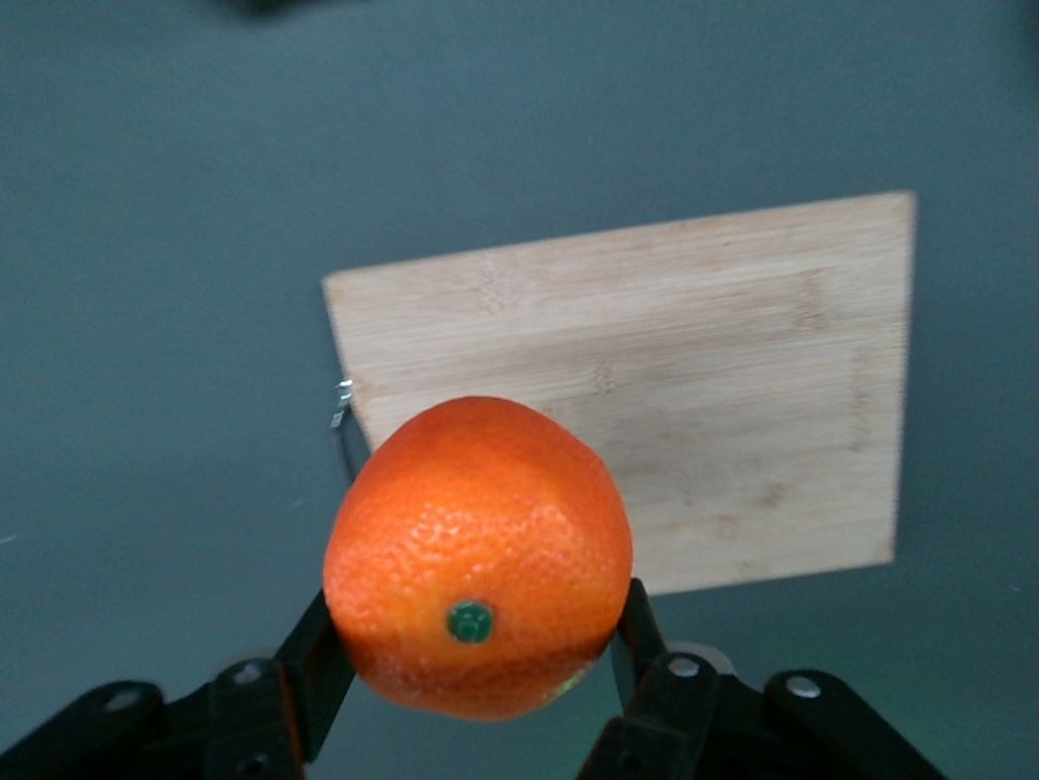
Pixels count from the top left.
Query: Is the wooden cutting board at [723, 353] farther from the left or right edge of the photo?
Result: left
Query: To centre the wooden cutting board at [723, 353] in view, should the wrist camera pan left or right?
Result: right
